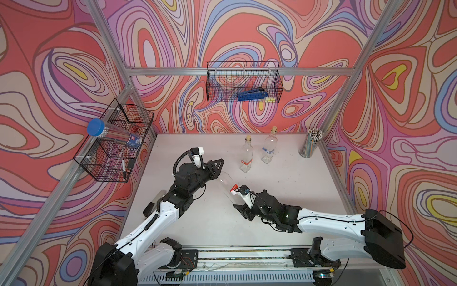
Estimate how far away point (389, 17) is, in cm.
72.2
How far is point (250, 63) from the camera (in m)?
0.910
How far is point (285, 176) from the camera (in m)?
1.028
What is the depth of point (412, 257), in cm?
64.9
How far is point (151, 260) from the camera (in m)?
0.531
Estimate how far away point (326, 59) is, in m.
0.896
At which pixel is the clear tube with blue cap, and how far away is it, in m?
(96, 127), 0.638 m
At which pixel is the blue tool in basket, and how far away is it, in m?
(252, 94), 0.922 m
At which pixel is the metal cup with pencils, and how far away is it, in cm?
(306, 150), 105.7 cm
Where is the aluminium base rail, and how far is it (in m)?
(223, 258), 0.764 m
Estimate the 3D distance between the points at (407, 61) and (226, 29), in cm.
72.8
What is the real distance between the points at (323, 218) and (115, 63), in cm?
109.5
